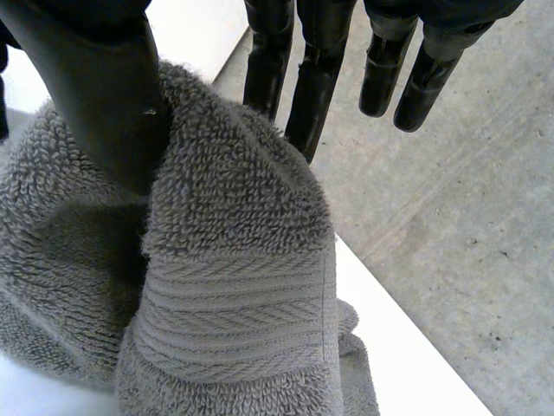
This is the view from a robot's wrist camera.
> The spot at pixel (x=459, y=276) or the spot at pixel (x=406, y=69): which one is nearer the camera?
spot at pixel (x=459, y=276)
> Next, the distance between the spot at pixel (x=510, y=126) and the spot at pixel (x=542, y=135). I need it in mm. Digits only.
41
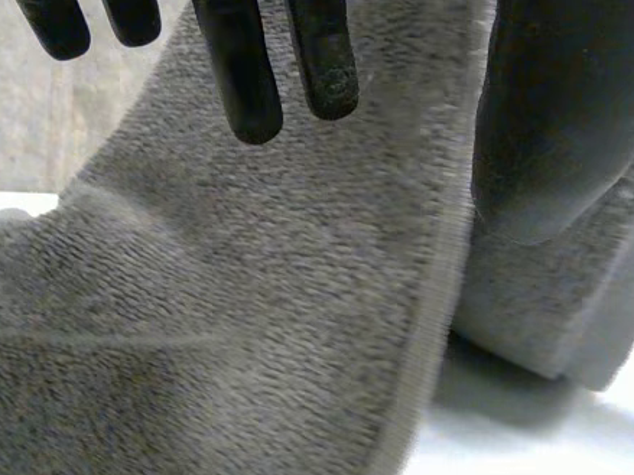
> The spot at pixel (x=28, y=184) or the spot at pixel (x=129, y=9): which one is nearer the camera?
spot at pixel (x=129, y=9)
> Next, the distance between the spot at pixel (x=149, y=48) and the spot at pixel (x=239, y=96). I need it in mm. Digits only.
571
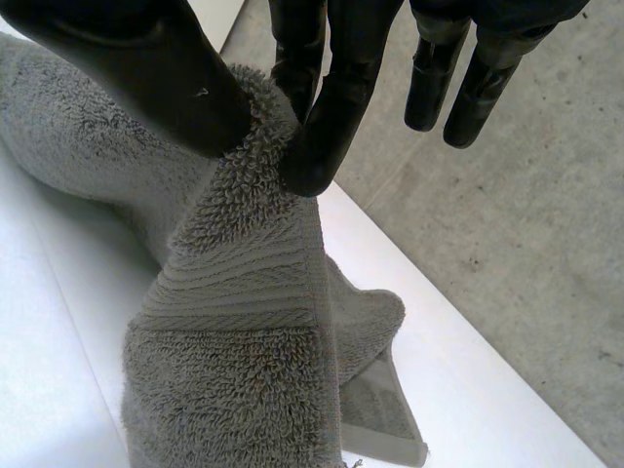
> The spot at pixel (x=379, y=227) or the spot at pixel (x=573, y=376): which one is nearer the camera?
spot at pixel (x=573, y=376)
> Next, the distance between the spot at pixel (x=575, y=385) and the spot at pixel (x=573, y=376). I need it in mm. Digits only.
12
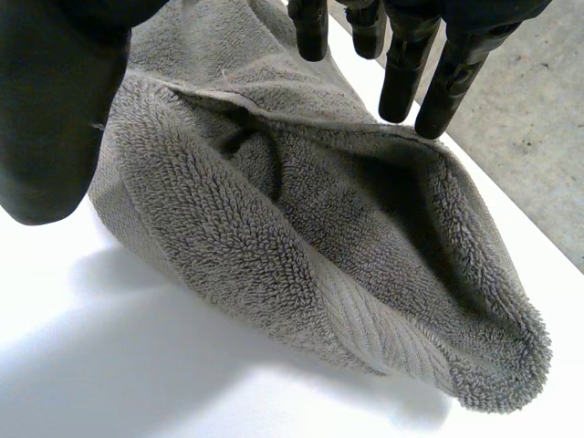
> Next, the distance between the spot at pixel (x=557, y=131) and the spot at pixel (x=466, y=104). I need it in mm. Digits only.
142
